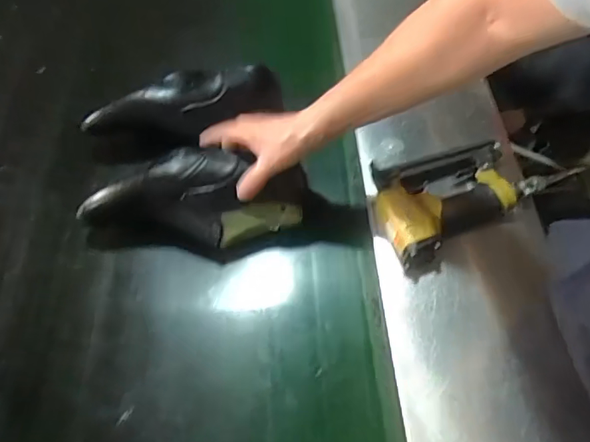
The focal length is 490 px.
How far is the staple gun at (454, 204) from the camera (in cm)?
63.6
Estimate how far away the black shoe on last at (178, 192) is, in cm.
62.1
